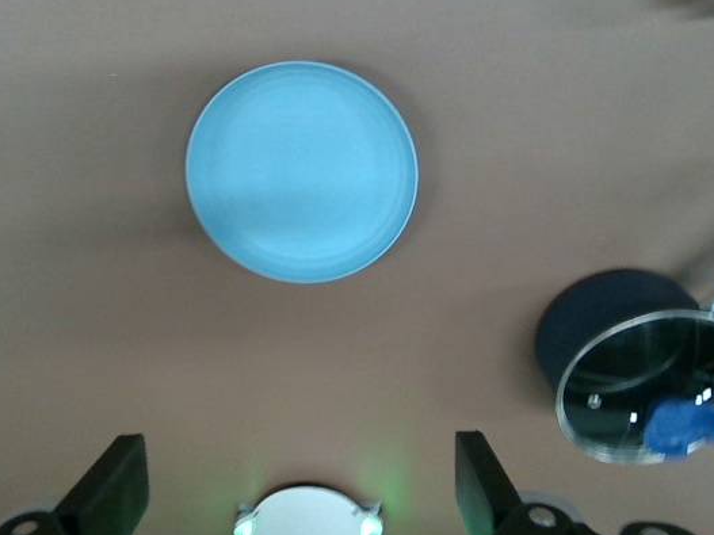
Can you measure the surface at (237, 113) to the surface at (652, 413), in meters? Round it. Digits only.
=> 0.43
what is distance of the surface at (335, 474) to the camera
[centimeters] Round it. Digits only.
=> 64
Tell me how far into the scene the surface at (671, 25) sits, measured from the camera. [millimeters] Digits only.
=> 412
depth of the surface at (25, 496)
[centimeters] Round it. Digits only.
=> 67
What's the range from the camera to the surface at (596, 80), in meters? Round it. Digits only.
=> 0.43
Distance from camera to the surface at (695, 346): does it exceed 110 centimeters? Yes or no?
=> no
